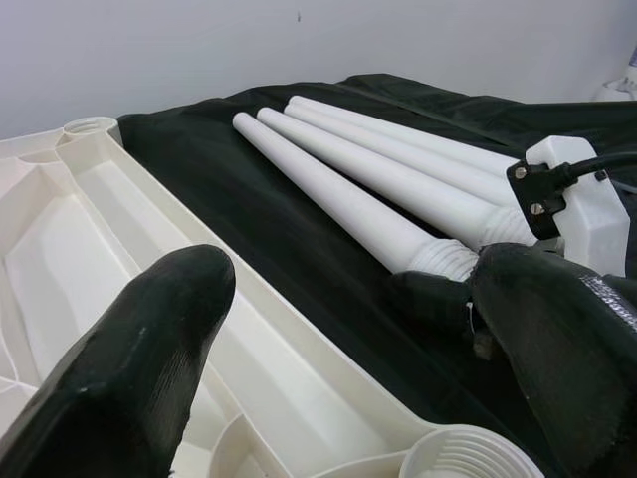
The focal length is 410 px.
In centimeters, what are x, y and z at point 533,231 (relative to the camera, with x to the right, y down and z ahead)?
(9.5, -0.3, 18.3)

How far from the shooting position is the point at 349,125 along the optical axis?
1.312ft

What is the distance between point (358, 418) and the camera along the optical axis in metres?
0.185

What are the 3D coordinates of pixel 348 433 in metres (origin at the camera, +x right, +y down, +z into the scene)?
(0.011, 0.086, 0.177)

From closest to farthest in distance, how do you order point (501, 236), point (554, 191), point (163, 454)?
point (163, 454) → point (554, 191) → point (501, 236)

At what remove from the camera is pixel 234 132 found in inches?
18.37

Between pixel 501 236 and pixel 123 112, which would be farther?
pixel 123 112

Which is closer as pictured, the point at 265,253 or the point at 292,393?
the point at 292,393

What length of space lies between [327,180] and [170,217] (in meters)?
0.127

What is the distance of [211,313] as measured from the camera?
0.083 meters

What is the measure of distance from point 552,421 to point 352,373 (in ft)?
0.415

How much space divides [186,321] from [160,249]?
23.2 centimetres

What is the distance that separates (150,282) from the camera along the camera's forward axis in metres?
0.074

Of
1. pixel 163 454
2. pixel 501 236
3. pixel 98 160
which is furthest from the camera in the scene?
pixel 98 160

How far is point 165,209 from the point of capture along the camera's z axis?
314mm

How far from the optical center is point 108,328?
63 millimetres

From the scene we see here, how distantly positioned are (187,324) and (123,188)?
32.2 cm

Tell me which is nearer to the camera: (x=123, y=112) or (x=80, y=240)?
(x=80, y=240)

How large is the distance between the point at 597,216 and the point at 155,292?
0.573ft

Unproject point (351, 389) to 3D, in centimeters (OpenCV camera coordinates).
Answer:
(1.3, 7.2, 19.1)

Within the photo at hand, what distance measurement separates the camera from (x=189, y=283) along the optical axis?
0.255 ft

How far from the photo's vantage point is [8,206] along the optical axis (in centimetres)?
31.5

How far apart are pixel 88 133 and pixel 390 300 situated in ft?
1.033
